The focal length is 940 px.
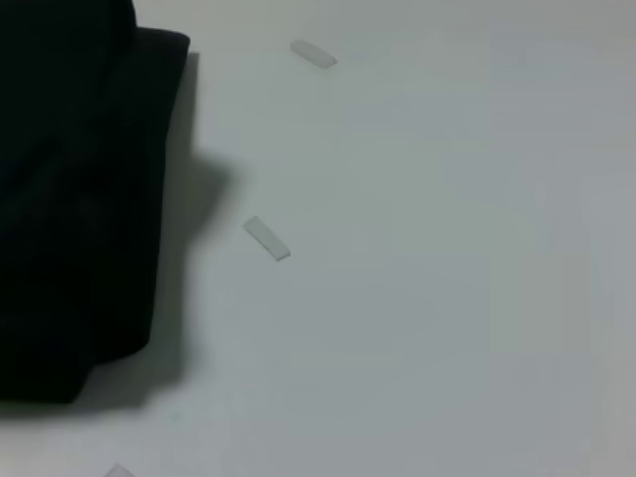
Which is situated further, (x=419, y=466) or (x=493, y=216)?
(x=493, y=216)

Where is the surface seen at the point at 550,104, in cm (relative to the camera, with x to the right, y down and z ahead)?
(12.6, -7.3, 51.7)

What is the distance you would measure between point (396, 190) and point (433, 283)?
0.062m

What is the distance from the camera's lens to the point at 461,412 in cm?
39.0

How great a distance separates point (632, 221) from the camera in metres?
0.460

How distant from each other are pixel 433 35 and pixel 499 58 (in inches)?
1.67

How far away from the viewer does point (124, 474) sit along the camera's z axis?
0.370 meters

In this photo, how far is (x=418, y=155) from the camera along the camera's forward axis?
19.37 inches

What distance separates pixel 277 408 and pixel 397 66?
0.772 feet

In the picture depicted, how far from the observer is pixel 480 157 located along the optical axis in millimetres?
491

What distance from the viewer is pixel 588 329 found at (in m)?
0.418

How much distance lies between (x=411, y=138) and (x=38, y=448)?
0.806ft

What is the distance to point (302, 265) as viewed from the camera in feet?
1.451

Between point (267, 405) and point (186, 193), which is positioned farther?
point (186, 193)

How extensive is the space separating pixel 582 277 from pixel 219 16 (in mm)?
276

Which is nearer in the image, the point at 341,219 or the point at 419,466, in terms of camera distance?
the point at 419,466

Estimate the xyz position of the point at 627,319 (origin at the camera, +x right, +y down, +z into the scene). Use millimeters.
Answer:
(136, 36, 421)

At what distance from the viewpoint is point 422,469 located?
37.3 centimetres

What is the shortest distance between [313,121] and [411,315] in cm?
13.9

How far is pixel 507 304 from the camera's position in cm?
42.7

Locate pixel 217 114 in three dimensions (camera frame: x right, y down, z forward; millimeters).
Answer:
(-55, -68, 515)
